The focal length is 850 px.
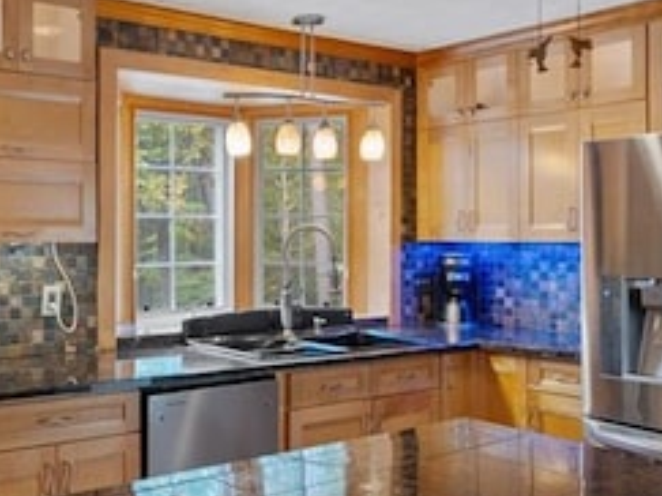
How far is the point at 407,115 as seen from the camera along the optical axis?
15.7ft

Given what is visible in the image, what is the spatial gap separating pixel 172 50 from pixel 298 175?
1341 millimetres

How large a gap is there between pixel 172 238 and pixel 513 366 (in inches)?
70.5

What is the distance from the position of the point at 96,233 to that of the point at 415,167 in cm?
216

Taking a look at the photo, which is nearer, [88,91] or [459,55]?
[88,91]

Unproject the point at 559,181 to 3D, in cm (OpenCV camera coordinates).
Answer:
(101, -31, 426)

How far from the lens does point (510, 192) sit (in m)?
4.44

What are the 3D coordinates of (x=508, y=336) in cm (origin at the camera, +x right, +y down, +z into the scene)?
(83, 43, 448)

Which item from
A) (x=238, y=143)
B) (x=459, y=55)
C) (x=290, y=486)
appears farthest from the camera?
(x=459, y=55)

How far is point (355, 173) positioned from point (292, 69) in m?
0.88

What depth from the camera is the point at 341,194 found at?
16.0 ft

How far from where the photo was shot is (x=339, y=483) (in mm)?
1661

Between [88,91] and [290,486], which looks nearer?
[290,486]

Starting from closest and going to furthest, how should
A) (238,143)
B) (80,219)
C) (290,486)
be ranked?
(290,486) → (80,219) → (238,143)

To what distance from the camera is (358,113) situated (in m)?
4.87

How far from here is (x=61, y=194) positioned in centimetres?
301

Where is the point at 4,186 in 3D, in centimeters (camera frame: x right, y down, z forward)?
(-115, -22, 284)

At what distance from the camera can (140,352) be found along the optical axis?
3538 mm

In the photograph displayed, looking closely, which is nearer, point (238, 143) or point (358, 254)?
point (238, 143)

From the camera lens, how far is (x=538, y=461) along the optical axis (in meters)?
1.90

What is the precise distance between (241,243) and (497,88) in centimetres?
152

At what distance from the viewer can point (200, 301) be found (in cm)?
465

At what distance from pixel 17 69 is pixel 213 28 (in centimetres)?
116
